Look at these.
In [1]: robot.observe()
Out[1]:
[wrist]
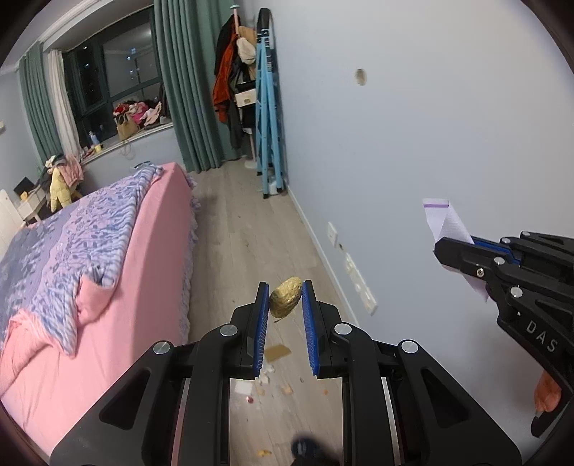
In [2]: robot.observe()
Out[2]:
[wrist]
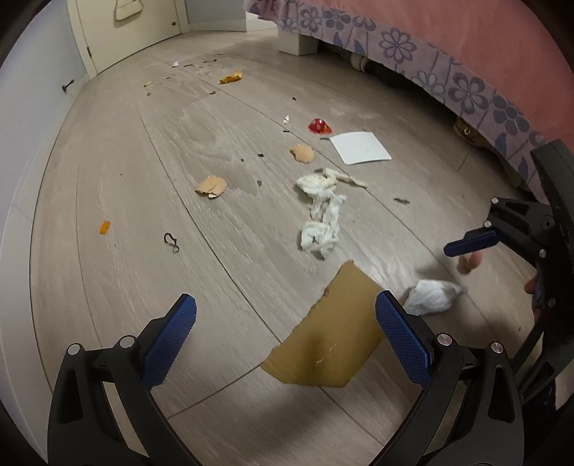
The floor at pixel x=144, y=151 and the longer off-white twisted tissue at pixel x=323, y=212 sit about 288 millimeters from each other.
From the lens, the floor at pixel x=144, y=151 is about 278 millimeters away.
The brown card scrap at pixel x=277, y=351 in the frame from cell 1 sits 878 millimeters from the camera.
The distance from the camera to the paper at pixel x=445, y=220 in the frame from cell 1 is 96 millimeters.
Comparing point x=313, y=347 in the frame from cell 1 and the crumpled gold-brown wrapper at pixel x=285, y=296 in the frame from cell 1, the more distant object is the crumpled gold-brown wrapper at pixel x=285, y=296 in the frame from cell 1.
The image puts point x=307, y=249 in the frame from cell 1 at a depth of 1299 millimeters.
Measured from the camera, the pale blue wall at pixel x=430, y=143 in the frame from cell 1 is 312 millimeters away.
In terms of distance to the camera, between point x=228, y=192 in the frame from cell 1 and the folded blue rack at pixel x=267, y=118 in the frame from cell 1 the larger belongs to point x=228, y=192 in the frame from cell 1.
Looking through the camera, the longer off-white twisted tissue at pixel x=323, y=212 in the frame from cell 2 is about 217 millimeters away.
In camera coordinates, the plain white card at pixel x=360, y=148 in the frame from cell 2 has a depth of 266 millimeters.
